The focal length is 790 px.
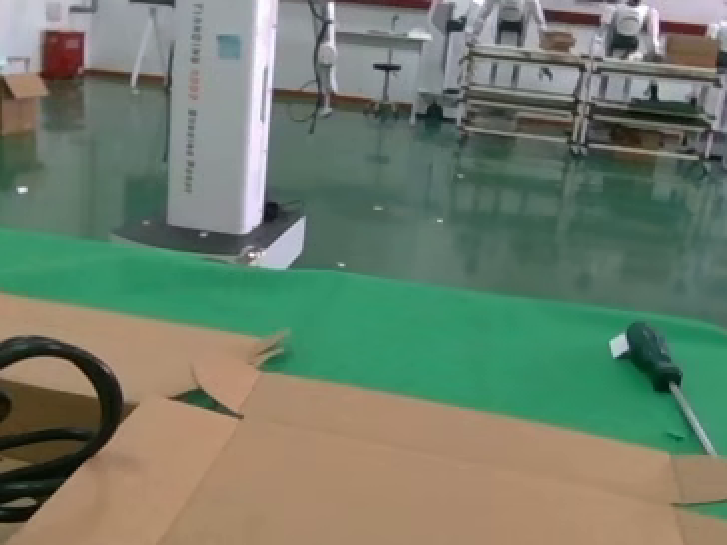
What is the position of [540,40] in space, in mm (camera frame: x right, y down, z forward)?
(1423, -1869, 6273)

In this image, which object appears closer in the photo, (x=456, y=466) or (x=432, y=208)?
(x=456, y=466)

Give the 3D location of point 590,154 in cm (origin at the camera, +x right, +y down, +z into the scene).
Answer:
(180.4, -94.1, 623.8)

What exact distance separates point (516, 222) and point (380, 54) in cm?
298.4

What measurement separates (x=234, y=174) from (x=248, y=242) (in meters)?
0.228

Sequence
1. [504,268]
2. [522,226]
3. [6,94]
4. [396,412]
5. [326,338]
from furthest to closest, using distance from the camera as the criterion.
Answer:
[6,94] → [522,226] → [504,268] → [326,338] → [396,412]

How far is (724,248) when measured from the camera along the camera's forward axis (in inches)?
163.64

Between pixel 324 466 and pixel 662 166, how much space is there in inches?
245.05

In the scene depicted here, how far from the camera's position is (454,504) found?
1.266ft

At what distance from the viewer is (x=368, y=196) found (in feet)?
14.446

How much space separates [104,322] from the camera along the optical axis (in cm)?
64.8

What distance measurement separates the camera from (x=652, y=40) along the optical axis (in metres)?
6.155

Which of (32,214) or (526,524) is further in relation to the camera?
(32,214)

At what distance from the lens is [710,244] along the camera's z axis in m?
4.212

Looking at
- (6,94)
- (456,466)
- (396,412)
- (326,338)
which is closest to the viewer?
(456,466)

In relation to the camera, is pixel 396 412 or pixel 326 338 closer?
pixel 396 412

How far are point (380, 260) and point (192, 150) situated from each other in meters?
1.160

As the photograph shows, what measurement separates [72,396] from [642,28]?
651.0cm

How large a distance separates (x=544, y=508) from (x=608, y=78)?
20.686ft

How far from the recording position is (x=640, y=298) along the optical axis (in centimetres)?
336.0

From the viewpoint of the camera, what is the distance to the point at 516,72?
20.519 ft

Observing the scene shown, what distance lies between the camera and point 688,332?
2.468 feet

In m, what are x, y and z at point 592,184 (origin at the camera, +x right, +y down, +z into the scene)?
(1.533, -0.592, 5.260)
